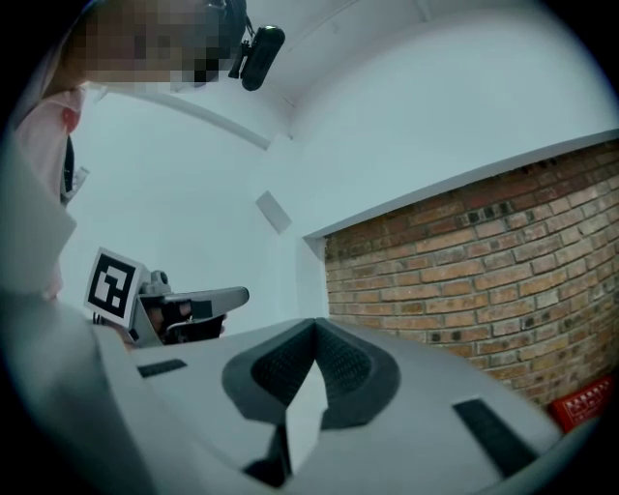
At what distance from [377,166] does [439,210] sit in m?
0.305

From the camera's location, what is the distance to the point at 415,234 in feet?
1.724

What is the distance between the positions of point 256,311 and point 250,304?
0.051 meters

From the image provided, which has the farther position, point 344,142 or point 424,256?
point 344,142

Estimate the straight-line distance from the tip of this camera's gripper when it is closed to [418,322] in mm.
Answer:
578

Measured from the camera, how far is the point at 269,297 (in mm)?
698

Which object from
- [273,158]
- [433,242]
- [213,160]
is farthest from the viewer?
[273,158]

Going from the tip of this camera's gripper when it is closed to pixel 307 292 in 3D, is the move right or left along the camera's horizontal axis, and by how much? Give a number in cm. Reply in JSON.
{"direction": "left", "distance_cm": 3.8}

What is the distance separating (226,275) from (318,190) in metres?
0.605

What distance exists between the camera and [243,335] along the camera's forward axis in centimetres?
7.0

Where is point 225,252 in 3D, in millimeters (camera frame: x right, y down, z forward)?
(-411, 40, 601)

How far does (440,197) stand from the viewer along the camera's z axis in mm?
466

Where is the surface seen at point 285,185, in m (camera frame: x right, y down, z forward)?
(-0.172, -0.334, 0.782)

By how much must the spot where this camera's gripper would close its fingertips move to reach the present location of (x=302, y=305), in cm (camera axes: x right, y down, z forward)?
(-5.9, 23.9, 55.5)

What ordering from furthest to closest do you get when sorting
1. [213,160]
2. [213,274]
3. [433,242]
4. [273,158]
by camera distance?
1. [273,158]
2. [213,160]
3. [213,274]
4. [433,242]

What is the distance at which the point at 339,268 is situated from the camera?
0.748 m

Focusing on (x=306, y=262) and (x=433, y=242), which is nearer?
(x=433, y=242)

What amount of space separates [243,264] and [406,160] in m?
0.822

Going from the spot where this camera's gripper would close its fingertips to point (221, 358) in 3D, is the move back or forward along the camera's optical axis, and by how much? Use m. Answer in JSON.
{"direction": "back", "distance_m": 0.060}

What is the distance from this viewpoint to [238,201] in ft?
2.317

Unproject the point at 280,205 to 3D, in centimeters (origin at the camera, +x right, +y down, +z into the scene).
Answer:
(-18.6, -19.9, 72.5)

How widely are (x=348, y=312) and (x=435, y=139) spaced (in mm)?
821

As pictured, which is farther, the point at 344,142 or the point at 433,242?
the point at 344,142

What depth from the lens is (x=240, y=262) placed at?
639 millimetres

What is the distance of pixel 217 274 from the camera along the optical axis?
0.547 m

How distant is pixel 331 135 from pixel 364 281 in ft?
2.764

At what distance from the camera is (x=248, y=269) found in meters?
0.660
